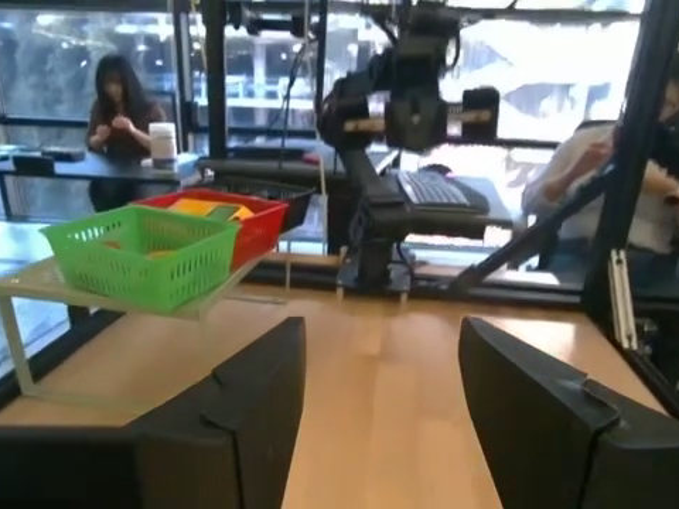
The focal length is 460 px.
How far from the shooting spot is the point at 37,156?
2.139 metres

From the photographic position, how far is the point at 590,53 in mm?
2965

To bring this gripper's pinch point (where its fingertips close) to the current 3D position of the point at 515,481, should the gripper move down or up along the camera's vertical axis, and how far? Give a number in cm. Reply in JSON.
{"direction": "down", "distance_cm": 1.9}

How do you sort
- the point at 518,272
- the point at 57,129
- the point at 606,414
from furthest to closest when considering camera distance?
the point at 57,129, the point at 518,272, the point at 606,414

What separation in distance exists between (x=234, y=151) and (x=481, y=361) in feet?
3.949

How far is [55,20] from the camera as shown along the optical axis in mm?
3142

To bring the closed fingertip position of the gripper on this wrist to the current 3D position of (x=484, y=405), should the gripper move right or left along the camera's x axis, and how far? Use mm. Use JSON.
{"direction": "right", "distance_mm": 19}

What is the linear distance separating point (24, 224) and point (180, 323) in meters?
3.597

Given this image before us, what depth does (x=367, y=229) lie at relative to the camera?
736 mm

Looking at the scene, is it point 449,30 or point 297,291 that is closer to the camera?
point 449,30

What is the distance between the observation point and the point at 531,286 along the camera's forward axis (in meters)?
0.804

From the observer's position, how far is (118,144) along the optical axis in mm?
2325

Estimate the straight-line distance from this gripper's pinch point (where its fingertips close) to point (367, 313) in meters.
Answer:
0.619

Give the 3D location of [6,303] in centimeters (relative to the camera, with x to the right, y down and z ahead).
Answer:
(-33.8, 5.0, 46.0)

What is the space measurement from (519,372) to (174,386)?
1.696ft

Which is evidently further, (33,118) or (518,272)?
(33,118)

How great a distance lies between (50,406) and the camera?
48.1 centimetres

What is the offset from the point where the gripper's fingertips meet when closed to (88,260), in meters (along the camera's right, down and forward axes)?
(-0.238, -0.014, 0.304)

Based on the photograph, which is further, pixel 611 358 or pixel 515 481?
pixel 611 358

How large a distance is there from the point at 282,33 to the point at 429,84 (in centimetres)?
88.3

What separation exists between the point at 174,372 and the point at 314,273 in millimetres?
340

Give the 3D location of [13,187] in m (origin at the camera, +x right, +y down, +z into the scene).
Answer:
(-2.459, -0.507, 3.426)

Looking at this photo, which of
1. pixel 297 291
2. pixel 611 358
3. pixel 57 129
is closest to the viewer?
pixel 611 358

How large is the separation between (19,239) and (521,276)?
348.9 cm

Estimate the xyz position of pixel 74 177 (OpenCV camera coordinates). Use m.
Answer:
(-1.167, -0.339, 2.005)

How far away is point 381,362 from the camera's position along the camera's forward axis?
0.588m

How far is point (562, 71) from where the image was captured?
301.4cm
